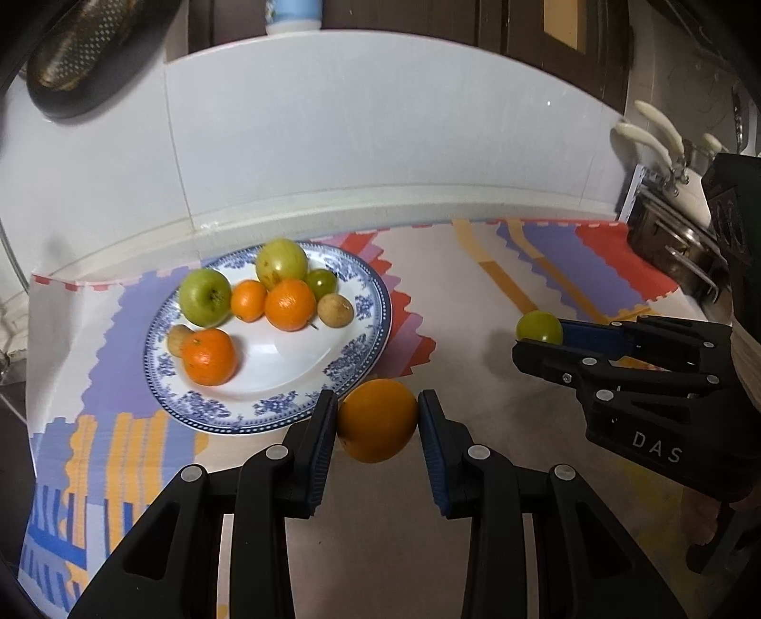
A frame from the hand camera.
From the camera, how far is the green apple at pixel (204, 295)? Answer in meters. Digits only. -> 0.204
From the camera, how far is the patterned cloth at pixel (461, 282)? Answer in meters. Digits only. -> 0.282
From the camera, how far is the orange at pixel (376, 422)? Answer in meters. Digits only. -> 0.105
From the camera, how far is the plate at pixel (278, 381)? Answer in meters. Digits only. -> 0.191
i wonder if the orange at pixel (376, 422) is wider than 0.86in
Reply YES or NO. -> YES
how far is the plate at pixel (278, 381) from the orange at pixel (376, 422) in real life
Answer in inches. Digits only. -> 4.3
